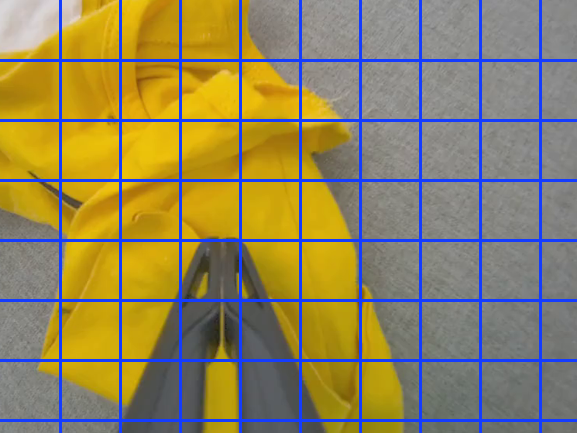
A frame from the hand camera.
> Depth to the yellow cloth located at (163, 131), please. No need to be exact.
0.11 metres.
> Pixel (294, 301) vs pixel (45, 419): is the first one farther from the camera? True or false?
False.
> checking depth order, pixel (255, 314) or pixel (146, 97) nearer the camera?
Pixel (255, 314).
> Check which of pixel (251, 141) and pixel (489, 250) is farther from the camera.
Pixel (489, 250).
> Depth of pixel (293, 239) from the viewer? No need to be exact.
0.12 metres.
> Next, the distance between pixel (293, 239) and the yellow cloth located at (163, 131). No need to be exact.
0.05 metres.
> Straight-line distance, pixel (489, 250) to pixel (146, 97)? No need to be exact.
0.14 metres.
